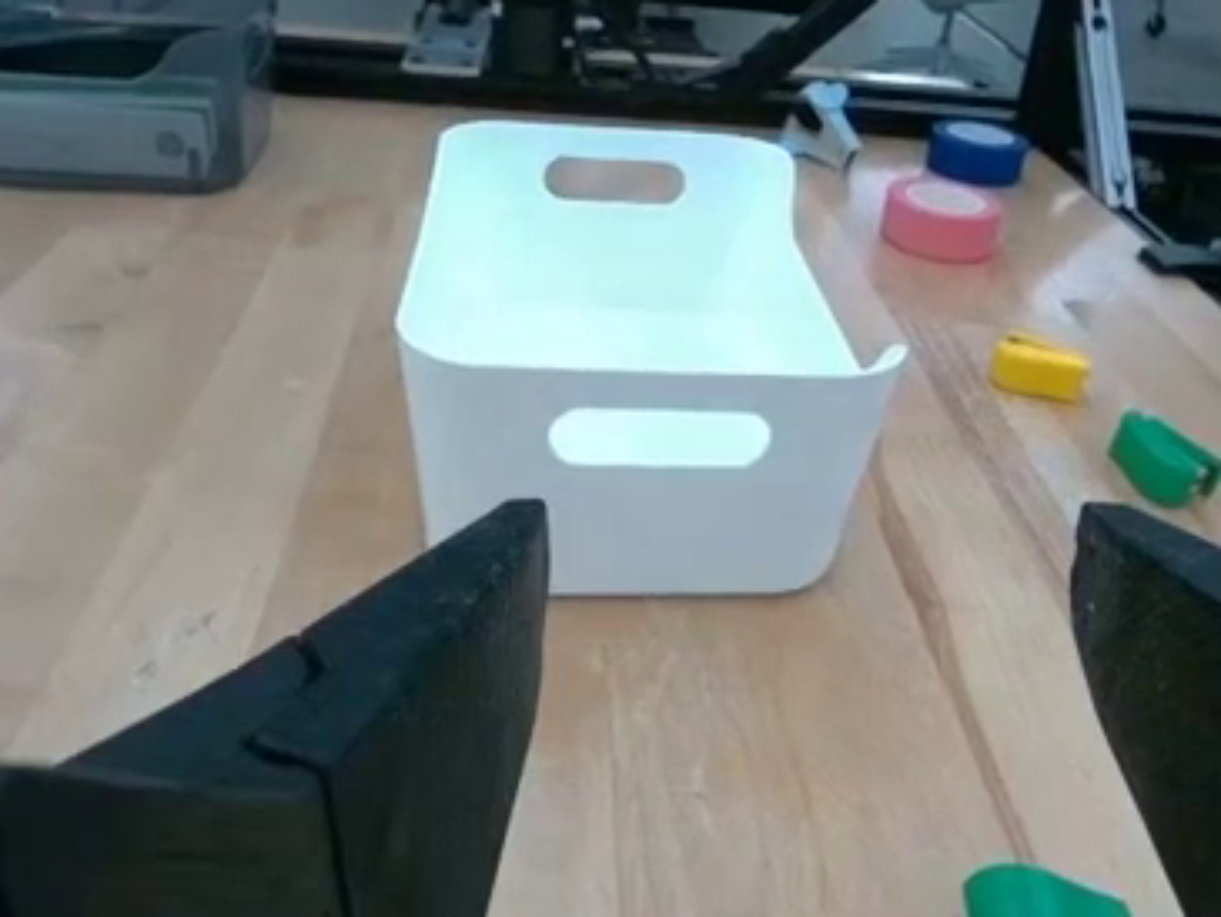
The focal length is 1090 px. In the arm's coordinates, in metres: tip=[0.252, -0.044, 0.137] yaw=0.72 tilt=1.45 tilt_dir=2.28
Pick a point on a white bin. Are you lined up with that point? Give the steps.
White bin: at (643, 389)
Spot straight below the gripper: below the picture
Offset right in the picture ≈ -0.018 m
Offset up in the picture ≈ 0.153 m
Picture right, in the arm's axes = (cos(yaw), sin(yaw)) = (cos(0.72), sin(0.72)) = (0.752, 0.659)
Picture up, in the arm's axes = (-sin(yaw), cos(yaw)) = (-0.659, 0.752)
Move = offset right × picture right + offset up × picture up = -0.018 × (0.752, 0.659) + 0.153 × (-0.659, 0.752) = (-0.114, 0.103) m
Target = tip + move = (0.252, -0.044) + (-0.114, 0.103) = (0.138, 0.059) m
Length of the move = √((-0.114)² + 0.103²) = 0.154 m
Lined up (within 0.02 m)? 0.154 ≥ 0.02, so no
